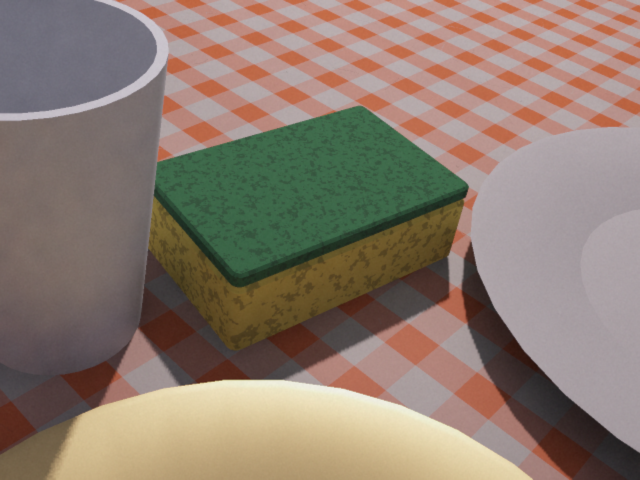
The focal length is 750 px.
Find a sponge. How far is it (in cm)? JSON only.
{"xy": [299, 220], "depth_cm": 25.3}
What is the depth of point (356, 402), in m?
0.22
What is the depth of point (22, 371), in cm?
23.6
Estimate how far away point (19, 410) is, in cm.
22.6
